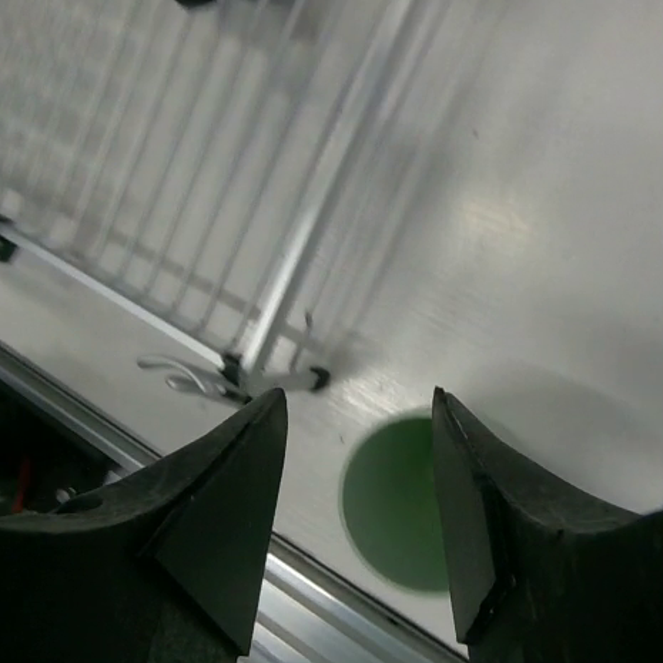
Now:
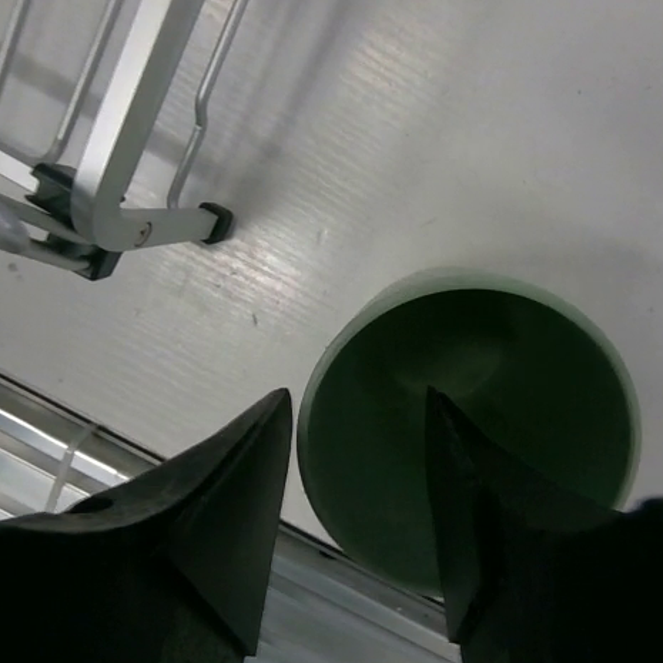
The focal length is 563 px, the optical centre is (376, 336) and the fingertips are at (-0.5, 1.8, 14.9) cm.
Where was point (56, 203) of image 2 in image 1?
[231, 373]
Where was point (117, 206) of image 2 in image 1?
[260, 372]
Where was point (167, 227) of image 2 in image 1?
[286, 383]
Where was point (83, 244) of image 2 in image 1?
[242, 395]
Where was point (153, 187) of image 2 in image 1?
[282, 360]
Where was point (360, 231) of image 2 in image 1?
[405, 382]
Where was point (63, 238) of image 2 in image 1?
[233, 392]
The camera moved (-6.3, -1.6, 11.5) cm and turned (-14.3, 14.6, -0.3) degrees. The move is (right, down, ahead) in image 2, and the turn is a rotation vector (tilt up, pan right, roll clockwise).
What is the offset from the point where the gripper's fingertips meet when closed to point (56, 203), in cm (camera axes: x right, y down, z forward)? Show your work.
Same point in image 1: (231, 373)
Lens distortion: small, but there's too little parallax to triangulate reliably
Estimated depth ≈ 14.5 cm
Right of the camera = (x - centre x) × depth / focal length = (56 - 376) × 14.5 / 563 = -8.2 cm
Down from the camera = (y - centre y) × depth / focal length = (203 - 336) × 14.5 / 563 = -3.4 cm
From the fingertips = (right, down, depth) - fingertips = (-8.2, -3.4, 14.5) - (-0.5, 1.8, 14.9) = (-7.7, -5.2, -0.4) cm
Between the fingers? no
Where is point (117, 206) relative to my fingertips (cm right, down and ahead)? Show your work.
Same point in image 1: (260, 372)
Lens distortion: small
Corrected for the turn = (260, 372) rotated by (14.3, -14.6, 0.3) degrees = (94, 225)
Shift in x = 94 - 117 = -23 px
Pixels from centre = 94 - 376 = -282 px
Depth = (focal length × move right - pixels from centre × move ahead) / shift = (563 × (-6.3) - (-282) × 11.5) / (-23) = (-3546.9 - (-3243)) / (-23) = -303.9 / (-23) = 13.2 cm
Right of the camera = (x - centre x) × depth / focal length = (117 - 376) × 13.2 / 563 = -6.1 cm
Down from the camera = (y - centre y) × depth / focal length = (206 - 336) × 13.2 / 563 = -3.0 cm
From the fingertips = (right, down, depth) - fingertips = (-6.1, -3.0, 13.2) - (-0.5, 1.8, 14.9) = (-5.6, -4.8, -1.7) cm
Between the fingers? no
